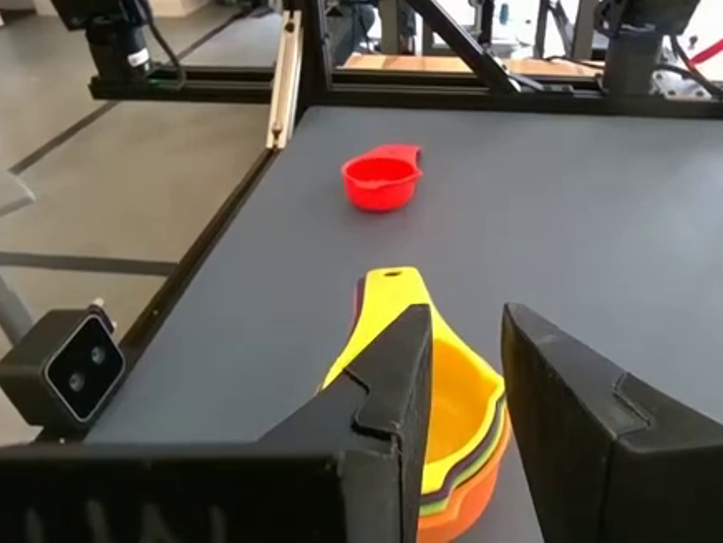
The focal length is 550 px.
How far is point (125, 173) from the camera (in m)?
2.076
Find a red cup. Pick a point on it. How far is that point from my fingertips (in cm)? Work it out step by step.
Where the fingertips would meet: at (475, 337), depth ≈ 10.9 cm
Red cup: at (382, 181), depth ≈ 42.8 cm
Forward = object depth - fingertip depth = 42.8 - 10.9 = 31.9 cm
Right of the fingertips ≈ -4.2 cm
Down from the fingertips ≈ -6.7 cm
Total distance = sqrt(forward^2 + right^2 + down^2) = sqrt(31.9^2 + (-4.2)^2 + (-6.7)^2) = 32.9 cm
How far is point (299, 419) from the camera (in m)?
0.064
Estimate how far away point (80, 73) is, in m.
3.044
